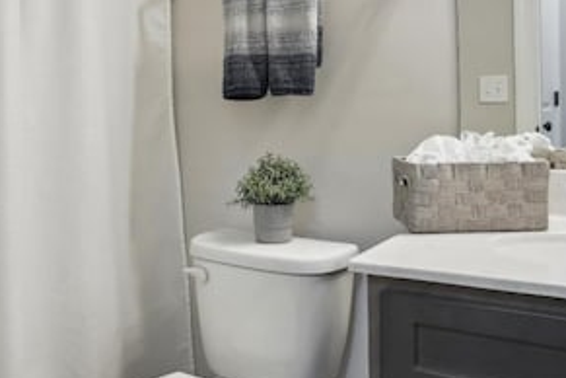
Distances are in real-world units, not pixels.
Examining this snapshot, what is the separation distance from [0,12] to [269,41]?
25.4 inches

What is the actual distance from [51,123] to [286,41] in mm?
623

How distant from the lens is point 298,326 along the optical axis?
4.85 feet

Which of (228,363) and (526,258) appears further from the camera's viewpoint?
(228,363)

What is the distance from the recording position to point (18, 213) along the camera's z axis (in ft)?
4.45

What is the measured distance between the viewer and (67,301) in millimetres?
1547

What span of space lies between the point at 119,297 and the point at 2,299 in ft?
1.34

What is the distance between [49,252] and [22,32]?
54 centimetres

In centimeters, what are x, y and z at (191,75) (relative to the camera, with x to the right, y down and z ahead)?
(-28, -35, 182)

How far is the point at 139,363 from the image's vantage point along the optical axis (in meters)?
1.80

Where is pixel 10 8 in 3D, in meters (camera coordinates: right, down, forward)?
(-0.60, -0.40, 1.28)

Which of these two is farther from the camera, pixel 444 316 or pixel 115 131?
pixel 115 131

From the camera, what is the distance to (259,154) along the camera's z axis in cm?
174

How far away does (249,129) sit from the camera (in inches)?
68.9

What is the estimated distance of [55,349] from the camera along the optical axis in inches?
60.1

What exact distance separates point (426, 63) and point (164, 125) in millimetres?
782

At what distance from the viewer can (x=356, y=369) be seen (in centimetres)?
169

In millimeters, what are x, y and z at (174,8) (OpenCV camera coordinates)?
(-337, -556, 1817)

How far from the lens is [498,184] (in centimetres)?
127

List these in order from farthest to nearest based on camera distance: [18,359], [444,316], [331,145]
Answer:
[331,145] > [18,359] > [444,316]

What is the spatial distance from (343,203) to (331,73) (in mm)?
348

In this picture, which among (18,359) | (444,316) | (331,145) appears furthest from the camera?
(331,145)

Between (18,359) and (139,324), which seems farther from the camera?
(139,324)
